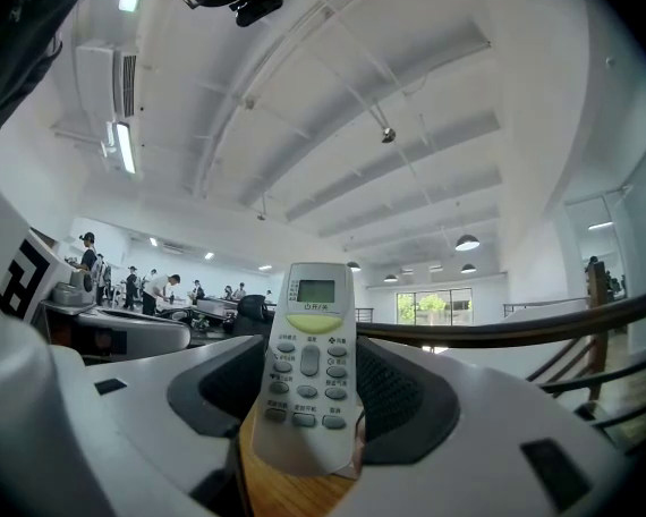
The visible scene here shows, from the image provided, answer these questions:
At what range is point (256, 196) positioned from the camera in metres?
3.79

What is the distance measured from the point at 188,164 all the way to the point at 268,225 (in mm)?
2675

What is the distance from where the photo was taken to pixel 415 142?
2.52m

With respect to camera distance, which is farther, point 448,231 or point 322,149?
point 448,231

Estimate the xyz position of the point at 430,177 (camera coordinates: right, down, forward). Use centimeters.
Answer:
(233.6, -172.3, 319.8)

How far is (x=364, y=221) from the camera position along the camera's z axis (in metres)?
5.04

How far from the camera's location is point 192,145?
7.199 feet

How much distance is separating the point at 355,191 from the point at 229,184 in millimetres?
2991

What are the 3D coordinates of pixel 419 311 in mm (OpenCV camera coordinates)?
(3526, 1912, 5720)

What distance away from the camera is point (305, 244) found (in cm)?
572.2

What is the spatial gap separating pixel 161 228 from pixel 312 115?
13.712 ft

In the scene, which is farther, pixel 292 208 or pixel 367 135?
pixel 292 208

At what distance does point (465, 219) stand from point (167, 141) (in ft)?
23.72

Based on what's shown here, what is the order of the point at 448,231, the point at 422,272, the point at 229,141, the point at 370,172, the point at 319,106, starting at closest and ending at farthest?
the point at 319,106, the point at 229,141, the point at 370,172, the point at 448,231, the point at 422,272

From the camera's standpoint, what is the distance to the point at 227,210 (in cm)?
399.6

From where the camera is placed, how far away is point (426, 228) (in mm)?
4850

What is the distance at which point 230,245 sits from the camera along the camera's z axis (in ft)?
14.00
